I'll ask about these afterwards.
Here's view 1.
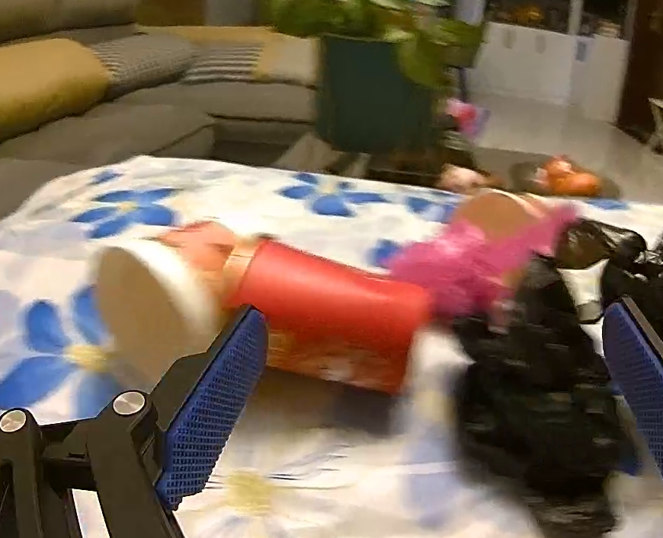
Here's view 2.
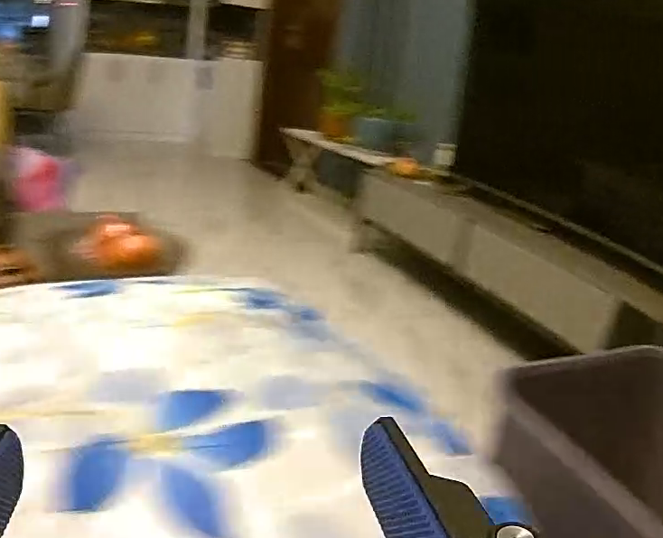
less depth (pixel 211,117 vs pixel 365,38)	pixel 365,38
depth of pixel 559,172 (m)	1.806
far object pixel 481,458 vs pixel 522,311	pixel 522,311
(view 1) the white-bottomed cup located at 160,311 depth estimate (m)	0.183
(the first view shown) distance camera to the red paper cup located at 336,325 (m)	0.189
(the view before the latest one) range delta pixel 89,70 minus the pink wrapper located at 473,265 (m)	1.152
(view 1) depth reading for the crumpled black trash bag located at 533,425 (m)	0.163
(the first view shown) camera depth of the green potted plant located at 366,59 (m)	0.526
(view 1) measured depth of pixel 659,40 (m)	2.794
